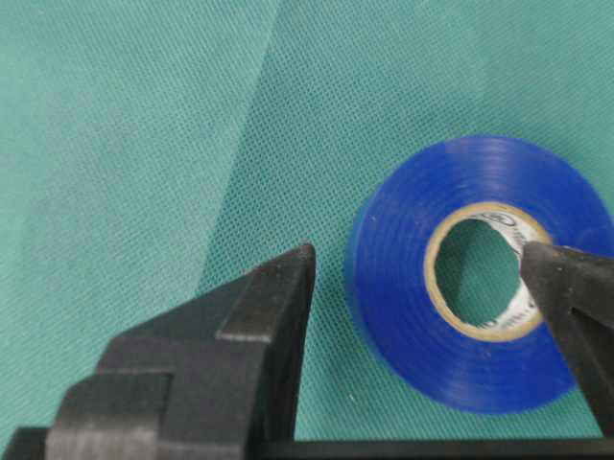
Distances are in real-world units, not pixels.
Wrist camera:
Input: Between the spot at pixel column 164, row 133 and the spot at pixel column 497, row 20, what's the distance?
Output: 11.0 cm or so.
Input: Let me know whether the spot at pixel column 367, row 208 is farther from the camera than 20 cm.
Output: No.
Input: The spot at pixel column 497, row 20 — depth?
Output: 19.7 cm from the camera.
Input: distance between the spot at pixel column 607, row 397 and the spot at pixel column 363, row 51?
Output: About 11.9 cm, straight-line.
